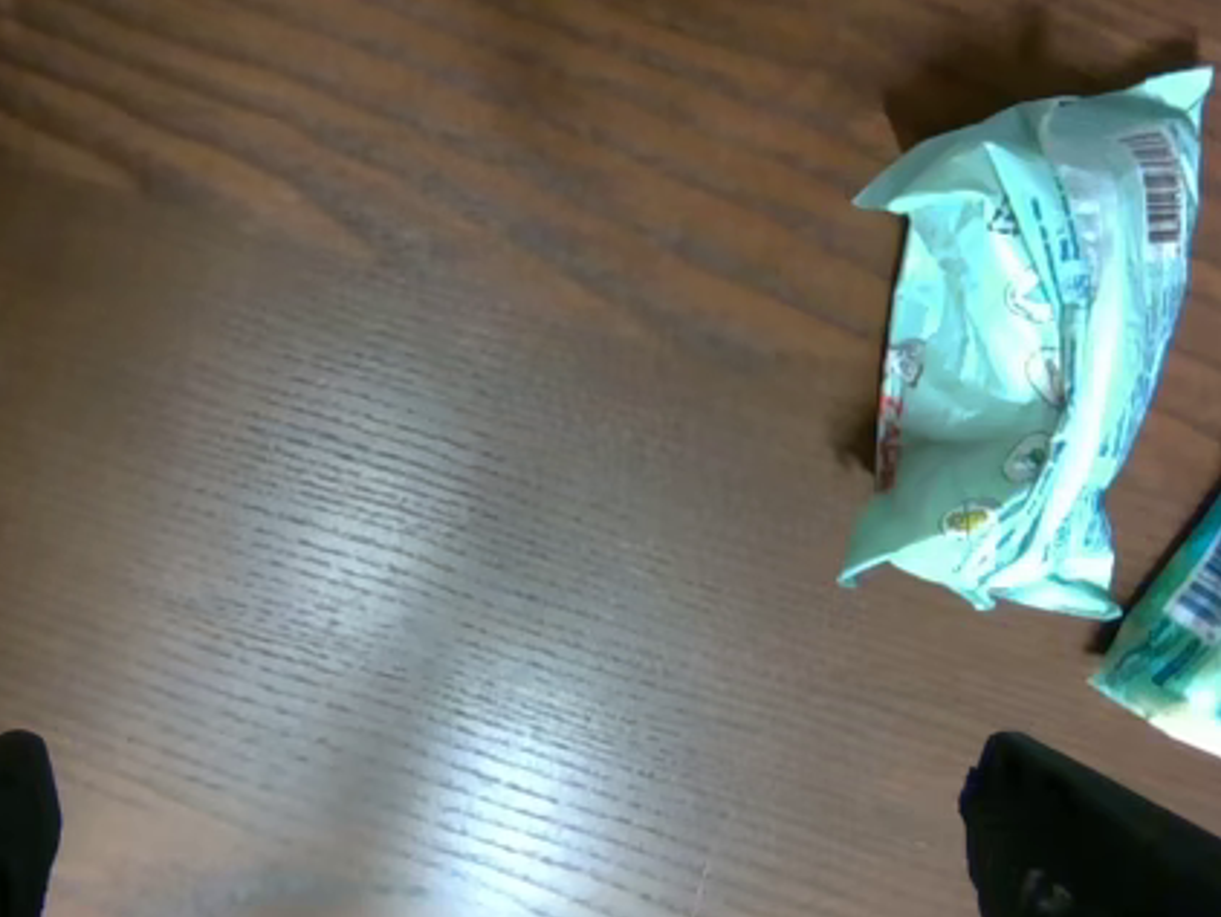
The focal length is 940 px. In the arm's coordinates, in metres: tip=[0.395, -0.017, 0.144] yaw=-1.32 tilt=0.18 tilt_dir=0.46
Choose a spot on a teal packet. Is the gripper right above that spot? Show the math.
Teal packet: at (1048, 198)
Where the gripper would land: (524, 424)
Error right in the image ≈ 0.103 m
Error up in the image ≈ 0.058 m
Image right, in the arm's axes = (cos(yaw), sin(yaw)) = (cos(-1.32), sin(-1.32)) = (0.248, -0.969)
Image up, in the arm's axes = (-sin(yaw), cos(yaw)) = (0.969, 0.248)
Move = error right * image right + error up * image up = 0.103 * (0.248, -0.969) + 0.058 * (0.969, 0.248) = (0.082, -0.085) m
Goal = tip + move = (0.395, -0.017) + (0.082, -0.085) = (0.477, -0.102) m
Length of the move = sqrt(0.082^2 + (-0.085)^2) = 0.118 m
Lined up (within 0.02 m)? 0.118 >= 0.02, so no
